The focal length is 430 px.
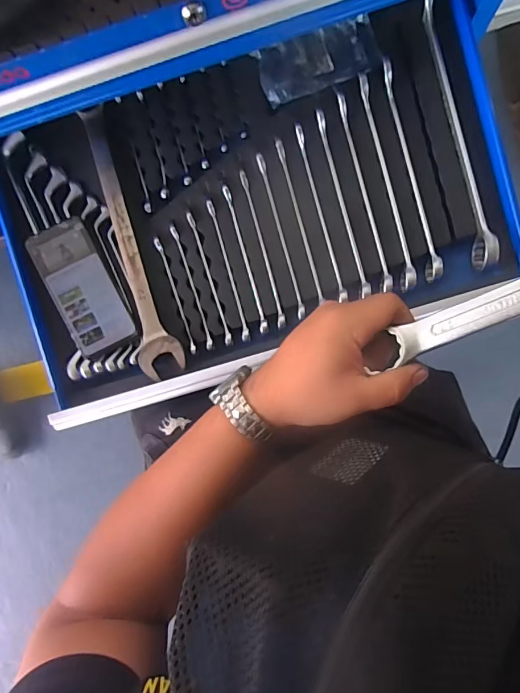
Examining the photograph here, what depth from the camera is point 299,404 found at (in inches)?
11.56

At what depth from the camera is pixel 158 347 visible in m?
0.531

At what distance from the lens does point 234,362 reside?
20.78 inches

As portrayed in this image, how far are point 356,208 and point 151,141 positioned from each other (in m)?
0.262

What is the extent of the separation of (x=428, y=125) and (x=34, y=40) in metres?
0.409

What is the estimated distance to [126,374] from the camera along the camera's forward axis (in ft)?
1.824

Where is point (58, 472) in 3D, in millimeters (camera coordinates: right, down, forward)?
(-690, 439, 1445)

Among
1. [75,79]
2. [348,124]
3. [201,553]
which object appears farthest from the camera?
[348,124]

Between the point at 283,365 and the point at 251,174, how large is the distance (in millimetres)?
318

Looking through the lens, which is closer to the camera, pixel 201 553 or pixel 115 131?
pixel 201 553

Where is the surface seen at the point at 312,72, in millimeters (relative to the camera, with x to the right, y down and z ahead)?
(62, -310, 529)

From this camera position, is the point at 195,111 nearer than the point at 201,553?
No

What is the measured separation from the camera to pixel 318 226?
53.3 centimetres

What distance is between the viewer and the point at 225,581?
0.585 ft

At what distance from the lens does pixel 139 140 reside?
1.820ft

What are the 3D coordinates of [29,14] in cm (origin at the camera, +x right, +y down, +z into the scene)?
(-18.5, -26.4, 38.4)

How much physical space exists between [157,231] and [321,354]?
338 millimetres

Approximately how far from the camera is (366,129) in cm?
53.1

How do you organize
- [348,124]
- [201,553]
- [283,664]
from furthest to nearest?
[348,124] > [201,553] > [283,664]

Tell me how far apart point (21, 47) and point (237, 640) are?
1.584ft

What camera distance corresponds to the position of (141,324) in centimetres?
53.5

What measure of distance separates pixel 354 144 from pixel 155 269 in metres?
0.280
